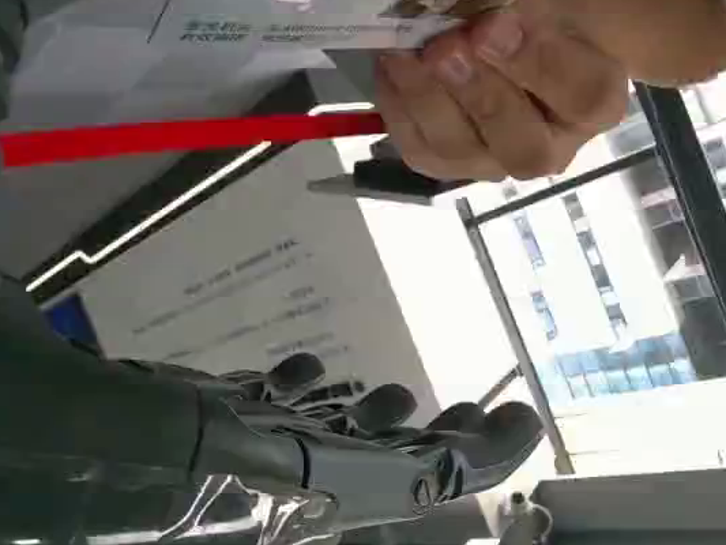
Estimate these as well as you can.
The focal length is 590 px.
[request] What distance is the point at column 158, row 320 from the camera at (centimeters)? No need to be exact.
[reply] Close to 396 cm.
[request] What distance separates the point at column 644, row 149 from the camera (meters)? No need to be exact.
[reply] Its depth is about 3.19 m.
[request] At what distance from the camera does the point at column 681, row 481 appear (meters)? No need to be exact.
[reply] Its depth is about 3.11 m.
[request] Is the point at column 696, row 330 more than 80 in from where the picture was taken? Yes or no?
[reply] yes
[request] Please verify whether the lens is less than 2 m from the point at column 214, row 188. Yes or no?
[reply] no
